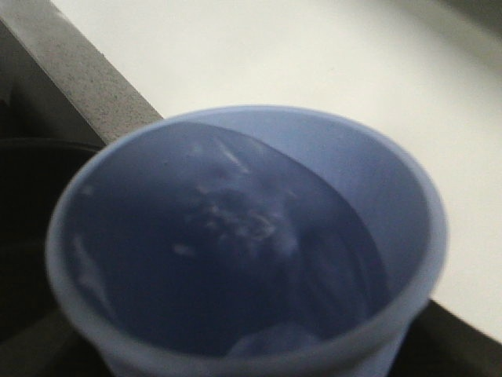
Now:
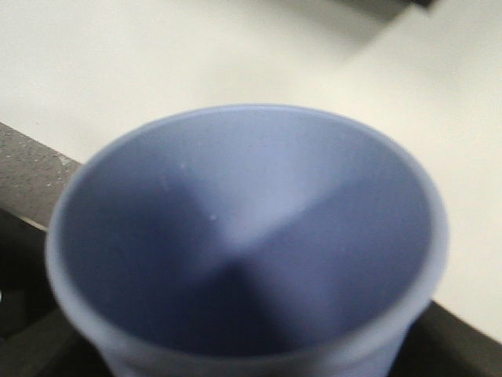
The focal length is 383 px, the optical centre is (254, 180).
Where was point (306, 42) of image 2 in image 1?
out of view
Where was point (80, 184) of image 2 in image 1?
moved
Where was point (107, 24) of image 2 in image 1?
[347, 104]
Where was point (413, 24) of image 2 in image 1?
out of view
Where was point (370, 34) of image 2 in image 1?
out of view
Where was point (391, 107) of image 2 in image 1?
out of view
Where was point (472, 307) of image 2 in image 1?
out of view
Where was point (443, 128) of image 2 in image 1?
out of view
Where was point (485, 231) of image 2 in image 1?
out of view
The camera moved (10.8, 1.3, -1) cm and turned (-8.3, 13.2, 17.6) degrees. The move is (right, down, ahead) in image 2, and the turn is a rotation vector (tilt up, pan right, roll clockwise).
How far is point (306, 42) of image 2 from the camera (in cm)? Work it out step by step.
In image 1: out of view, so can't triangulate
Depth: about 31.1 cm
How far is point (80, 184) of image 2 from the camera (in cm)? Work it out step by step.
In image 1: it moved, so can't triangulate
Depth: about 9.7 cm
